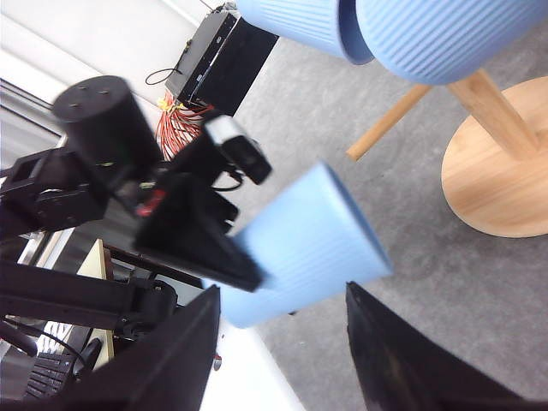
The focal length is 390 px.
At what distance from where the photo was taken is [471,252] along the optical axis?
34.1cm

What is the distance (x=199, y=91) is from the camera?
167.0cm

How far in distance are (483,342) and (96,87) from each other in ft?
1.116

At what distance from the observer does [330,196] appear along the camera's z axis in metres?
0.199

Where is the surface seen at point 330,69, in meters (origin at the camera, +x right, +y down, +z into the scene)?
(0.085, -0.235, 0.678)

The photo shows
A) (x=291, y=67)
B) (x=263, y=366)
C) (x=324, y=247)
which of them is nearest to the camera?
(x=324, y=247)

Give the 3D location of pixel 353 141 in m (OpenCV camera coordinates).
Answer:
(0.100, -0.087, 0.539)

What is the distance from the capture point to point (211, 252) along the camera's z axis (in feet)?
0.743

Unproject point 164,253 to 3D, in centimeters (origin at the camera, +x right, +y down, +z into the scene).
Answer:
(-6.5, 2.7, 21.5)

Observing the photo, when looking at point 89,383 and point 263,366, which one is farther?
point 263,366

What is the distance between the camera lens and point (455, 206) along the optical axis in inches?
14.20

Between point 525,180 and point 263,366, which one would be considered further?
point 263,366

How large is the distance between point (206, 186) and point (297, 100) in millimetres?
490

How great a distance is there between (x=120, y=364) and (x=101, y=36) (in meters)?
2.388

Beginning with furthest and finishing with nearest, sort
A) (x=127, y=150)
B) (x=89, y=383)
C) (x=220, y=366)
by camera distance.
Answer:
(x=220, y=366) → (x=127, y=150) → (x=89, y=383)

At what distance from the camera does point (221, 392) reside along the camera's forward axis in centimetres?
51.8

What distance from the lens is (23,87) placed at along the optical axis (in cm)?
204.1

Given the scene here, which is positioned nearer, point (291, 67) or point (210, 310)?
point (210, 310)

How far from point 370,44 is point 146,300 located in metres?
0.436

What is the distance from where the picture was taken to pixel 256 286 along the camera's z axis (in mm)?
233

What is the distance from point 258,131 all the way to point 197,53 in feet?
3.802

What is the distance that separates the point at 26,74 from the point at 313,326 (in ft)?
7.352

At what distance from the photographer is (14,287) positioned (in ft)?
1.433
